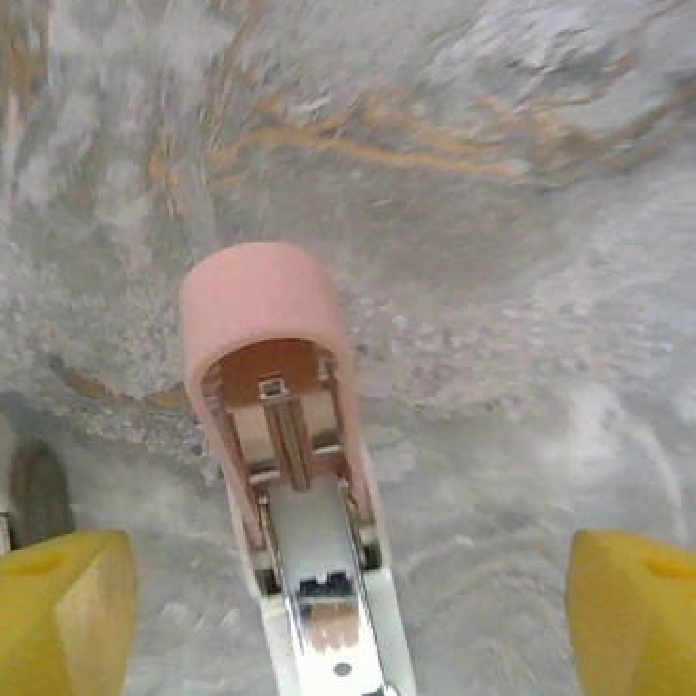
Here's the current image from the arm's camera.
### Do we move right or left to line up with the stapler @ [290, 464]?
From what I can see, left.

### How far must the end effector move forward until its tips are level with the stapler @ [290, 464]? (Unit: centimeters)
Still 3.6 centimeters.

